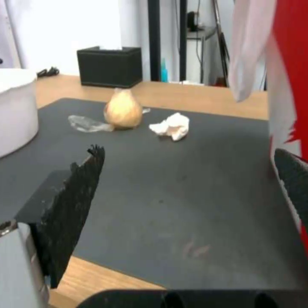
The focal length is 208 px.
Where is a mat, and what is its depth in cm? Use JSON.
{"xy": [174, 180], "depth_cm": 34.1}
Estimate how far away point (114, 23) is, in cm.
80.1
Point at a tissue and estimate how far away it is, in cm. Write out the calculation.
Position in the image: (171, 126)
Endpoints: (157, 135), (189, 121)
Apparent span = sqrt((189 - 157)**2 + (135 - 121)**2) = 35 px
Actual span ~ 7.2 cm
Distance = focal length * actual span / apparent span = 208 * 7.2 / 35 = 42.8 cm
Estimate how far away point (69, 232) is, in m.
0.088
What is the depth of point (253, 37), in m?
0.178
